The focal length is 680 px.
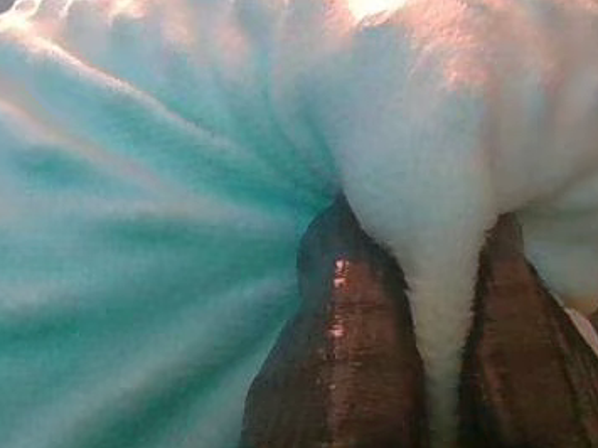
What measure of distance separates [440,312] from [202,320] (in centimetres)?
4.0

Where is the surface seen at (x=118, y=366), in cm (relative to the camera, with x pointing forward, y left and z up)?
(9.2, 2.4, -1.9)

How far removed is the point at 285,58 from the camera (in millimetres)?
99

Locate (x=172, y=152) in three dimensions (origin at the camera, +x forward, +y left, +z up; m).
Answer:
(0.109, 0.020, 0.012)

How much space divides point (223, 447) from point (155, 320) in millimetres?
20

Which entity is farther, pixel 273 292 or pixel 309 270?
pixel 273 292

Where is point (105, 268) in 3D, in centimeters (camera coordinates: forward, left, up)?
(9.8, 2.7, -0.6)

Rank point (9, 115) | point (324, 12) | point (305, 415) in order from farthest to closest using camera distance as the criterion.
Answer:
point (9, 115)
point (324, 12)
point (305, 415)

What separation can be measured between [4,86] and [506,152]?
0.310 feet

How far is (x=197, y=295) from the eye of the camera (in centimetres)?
10.0

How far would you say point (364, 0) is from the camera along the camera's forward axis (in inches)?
3.66

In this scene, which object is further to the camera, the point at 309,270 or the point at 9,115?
the point at 9,115

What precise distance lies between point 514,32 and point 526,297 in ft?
0.142

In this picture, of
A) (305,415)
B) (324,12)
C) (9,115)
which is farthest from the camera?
(9,115)

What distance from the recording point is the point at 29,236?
0.101 meters

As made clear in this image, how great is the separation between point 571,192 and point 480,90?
0.033m

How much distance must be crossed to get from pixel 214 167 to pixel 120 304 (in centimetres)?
2.5

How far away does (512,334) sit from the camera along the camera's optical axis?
0.064 m

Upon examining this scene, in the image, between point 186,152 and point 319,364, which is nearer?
point 319,364

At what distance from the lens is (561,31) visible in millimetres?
101

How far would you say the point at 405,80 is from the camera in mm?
78

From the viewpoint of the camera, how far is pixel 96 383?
9.0 centimetres

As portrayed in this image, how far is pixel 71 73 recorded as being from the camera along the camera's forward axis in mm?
122
